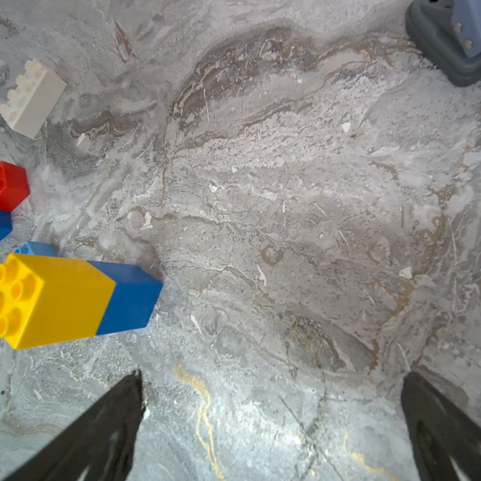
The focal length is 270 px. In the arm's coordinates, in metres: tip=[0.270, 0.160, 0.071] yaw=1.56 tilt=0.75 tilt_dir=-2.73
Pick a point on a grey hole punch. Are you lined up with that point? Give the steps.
Grey hole punch: at (474, 37)
Going straight down, the gripper lands at: (314, 357)
Error right in the picture ≈ 0.084 m
Error up in the picture ≈ 0.142 m
Picture right, in the arm's axes = (cos(yaw), sin(yaw)) = (cos(1.56), sin(1.56)) = (0.011, 1.000)
Picture up, in the arm's axes = (-sin(yaw), cos(yaw)) = (-1.000, 0.011)
Move = error right × picture right + error up × picture up = 0.084 × (0.011, 1.000) + 0.142 × (-1.000, 0.011) = (-0.141, 0.086) m
New position = tip + move = (0.270, 0.160) + (-0.141, 0.086) = (0.129, 0.246) m
Distance to move = √((-0.141)² + 0.086²) = 0.165 m
Lined up (within 0.02 m)? 0.165 ≥ 0.02, so no
